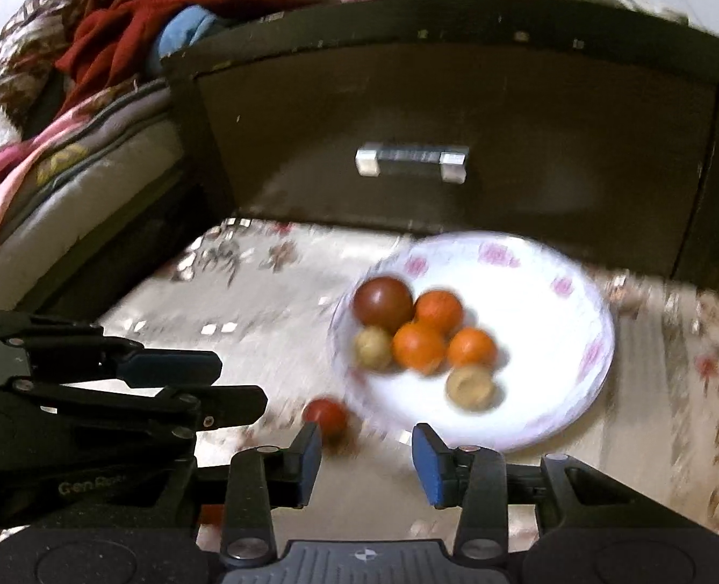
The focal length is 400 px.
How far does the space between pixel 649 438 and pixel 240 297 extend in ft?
1.117

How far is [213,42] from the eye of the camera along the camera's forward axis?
0.303 m

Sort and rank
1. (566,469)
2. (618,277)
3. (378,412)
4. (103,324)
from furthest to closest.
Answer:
(103,324) → (618,277) → (378,412) → (566,469)

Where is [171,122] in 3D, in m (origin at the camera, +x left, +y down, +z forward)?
(0.222, -0.208, 0.408)

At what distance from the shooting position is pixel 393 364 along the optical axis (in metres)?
0.254

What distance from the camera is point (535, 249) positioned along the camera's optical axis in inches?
10.81

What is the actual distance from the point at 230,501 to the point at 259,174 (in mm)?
376

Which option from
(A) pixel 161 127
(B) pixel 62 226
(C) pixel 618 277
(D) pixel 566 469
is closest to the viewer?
(D) pixel 566 469

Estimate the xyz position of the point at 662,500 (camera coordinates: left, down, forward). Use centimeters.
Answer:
(-16.6, 10.9, 14.8)

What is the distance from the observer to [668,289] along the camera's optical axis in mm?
247

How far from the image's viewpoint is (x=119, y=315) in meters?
0.355

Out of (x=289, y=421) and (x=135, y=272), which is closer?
(x=289, y=421)

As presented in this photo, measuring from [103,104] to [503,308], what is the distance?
47.0 centimetres

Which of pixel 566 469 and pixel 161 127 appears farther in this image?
pixel 161 127

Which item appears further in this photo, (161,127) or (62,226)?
(161,127)

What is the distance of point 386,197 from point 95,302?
1.032ft

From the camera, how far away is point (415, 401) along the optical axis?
0.233 m

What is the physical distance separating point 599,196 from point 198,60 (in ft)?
1.232

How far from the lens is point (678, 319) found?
232 millimetres

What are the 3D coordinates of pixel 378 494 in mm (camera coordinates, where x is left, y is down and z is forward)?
(-10, 111, 199)

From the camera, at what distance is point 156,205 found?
424 millimetres

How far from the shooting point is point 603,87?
0.658 ft

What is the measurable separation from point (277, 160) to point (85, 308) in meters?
0.249
